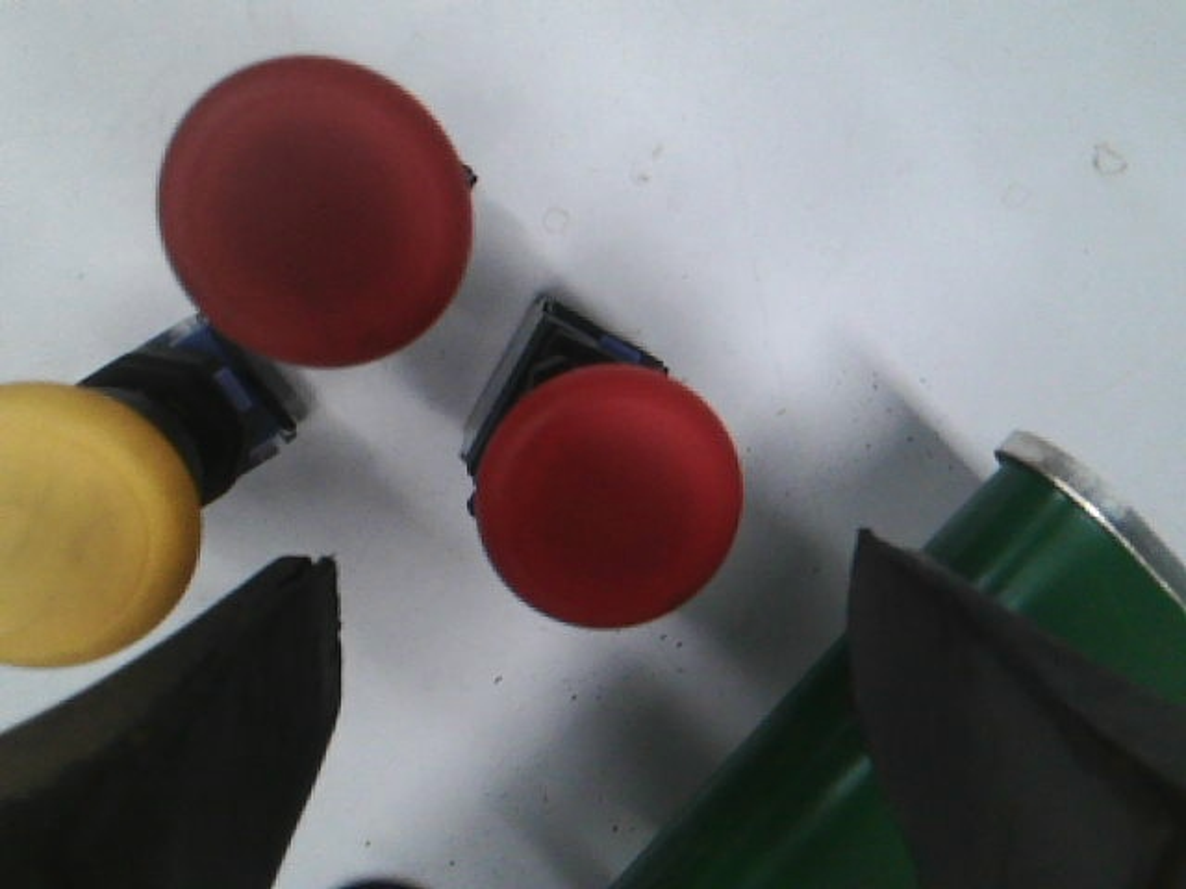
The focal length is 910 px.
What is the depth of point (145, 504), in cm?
11.8
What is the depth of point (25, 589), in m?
0.12
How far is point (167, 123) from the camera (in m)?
0.18
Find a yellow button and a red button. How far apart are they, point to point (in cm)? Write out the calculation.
Yellow button: at (100, 510), depth ≈ 11.7 cm
Red button: at (319, 221), depth ≈ 11.5 cm
Difference across the image ≈ 4.7 cm
Depth difference = 11.7 − 11.5 = 0.2 cm
Total distance = √(difference across the image² + depth difference²) = √(4.7² + 0.2²) = 4.7 cm
